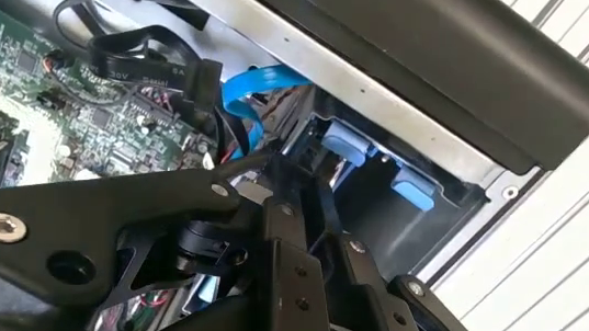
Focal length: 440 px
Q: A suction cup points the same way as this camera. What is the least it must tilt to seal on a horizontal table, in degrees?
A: Around 22°
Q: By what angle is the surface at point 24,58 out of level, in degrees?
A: Around 2°
